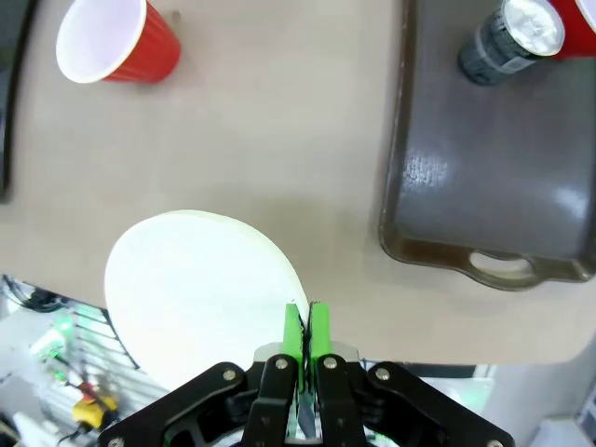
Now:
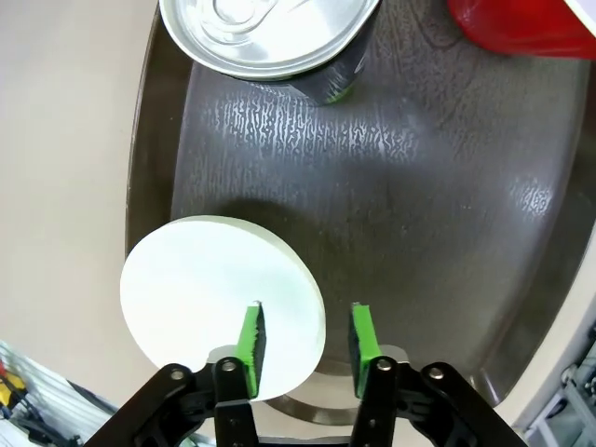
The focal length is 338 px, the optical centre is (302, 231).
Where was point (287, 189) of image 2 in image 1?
[474, 133]
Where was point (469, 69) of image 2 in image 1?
[545, 67]
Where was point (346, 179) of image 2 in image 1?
[502, 127]
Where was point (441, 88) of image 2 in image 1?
[536, 78]
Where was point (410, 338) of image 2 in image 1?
[542, 228]
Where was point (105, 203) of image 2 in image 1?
[346, 150]
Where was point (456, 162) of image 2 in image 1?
[548, 116]
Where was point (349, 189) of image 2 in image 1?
[504, 132]
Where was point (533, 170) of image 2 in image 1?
[583, 119]
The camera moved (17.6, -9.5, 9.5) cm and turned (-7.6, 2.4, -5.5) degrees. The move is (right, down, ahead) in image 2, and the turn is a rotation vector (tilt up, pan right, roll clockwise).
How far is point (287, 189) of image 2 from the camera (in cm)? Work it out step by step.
Match in image 1: (474, 133)
Lens distortion: too large to triangulate
Estimated depth ~ 19.4 cm
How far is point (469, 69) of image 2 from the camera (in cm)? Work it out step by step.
Match in image 1: (545, 67)
Lens distortion: too large to triangulate
Estimated depth ~ 16.2 cm
